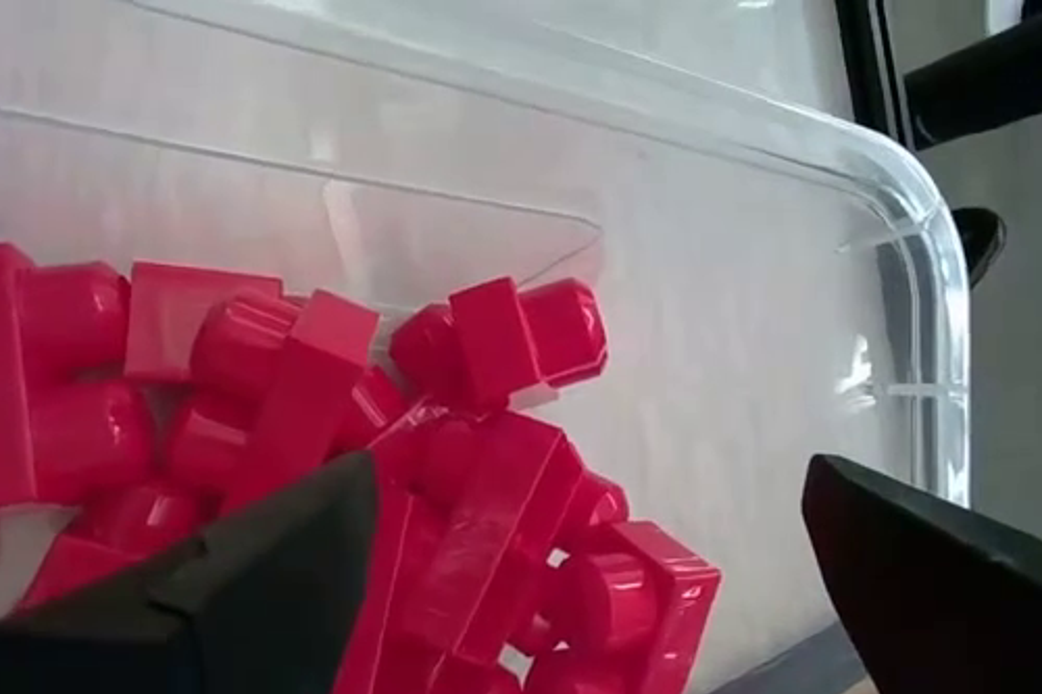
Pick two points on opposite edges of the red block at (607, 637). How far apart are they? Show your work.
Physical size ≈ 3.9 cm
Edges: (556, 621), (691, 664)
Apparent size = √((691 - 556)² + (664 - 621)²) = 142 px
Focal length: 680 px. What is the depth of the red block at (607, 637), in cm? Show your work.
Depth = focal length · physical size / apparent size = 680 · 3.9 / 142 = 18.7 cm
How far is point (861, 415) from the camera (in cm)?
35.4
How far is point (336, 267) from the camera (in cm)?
23.6
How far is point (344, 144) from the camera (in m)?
0.239
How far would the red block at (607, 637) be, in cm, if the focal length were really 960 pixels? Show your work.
Depth = focal length · physical size / apparent size = 960 · 3.9 / 142 = 26.4 cm
